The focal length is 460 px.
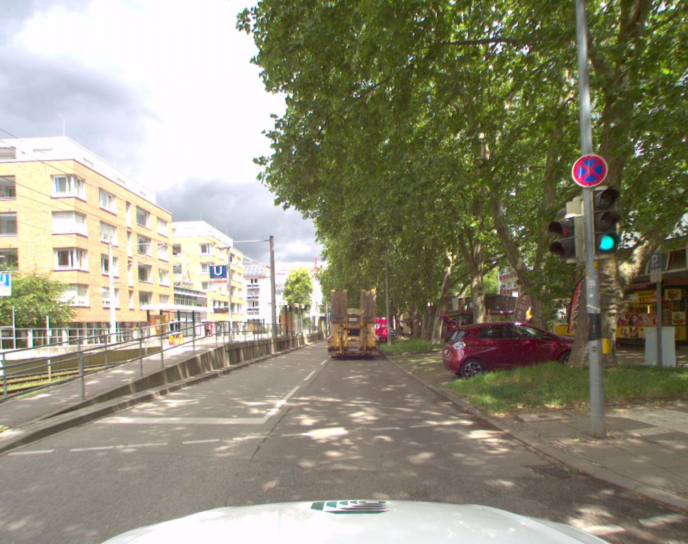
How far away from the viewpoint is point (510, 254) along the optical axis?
51.8 feet

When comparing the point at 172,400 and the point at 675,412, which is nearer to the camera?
the point at 675,412

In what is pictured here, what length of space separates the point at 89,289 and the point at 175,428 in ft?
113

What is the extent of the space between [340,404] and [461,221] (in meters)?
10.8

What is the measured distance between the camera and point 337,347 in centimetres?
2249

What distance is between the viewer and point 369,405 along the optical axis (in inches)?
356

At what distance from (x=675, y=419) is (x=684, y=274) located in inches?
474

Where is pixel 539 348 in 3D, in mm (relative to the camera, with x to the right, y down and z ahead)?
(5273, 2053, 12306)

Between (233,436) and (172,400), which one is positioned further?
(172,400)

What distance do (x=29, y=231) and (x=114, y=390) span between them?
3297cm

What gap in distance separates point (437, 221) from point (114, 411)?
11.8m

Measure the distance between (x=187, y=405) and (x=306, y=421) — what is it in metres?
3.05

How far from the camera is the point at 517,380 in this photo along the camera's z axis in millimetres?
9664

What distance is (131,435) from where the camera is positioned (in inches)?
257

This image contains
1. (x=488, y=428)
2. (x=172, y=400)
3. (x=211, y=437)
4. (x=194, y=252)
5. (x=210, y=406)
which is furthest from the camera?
(x=194, y=252)

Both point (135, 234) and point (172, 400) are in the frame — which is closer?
point (172, 400)

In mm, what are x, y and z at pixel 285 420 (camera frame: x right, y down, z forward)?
(-998, 2494, 7564)

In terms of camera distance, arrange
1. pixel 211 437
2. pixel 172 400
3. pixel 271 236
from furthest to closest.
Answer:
pixel 271 236
pixel 172 400
pixel 211 437

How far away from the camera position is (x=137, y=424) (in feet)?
24.2

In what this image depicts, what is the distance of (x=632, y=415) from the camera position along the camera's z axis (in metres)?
6.87

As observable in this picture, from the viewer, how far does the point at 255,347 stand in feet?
74.1

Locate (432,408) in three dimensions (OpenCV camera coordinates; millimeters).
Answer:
(1714, 2614, 8676)

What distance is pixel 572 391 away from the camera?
7998mm
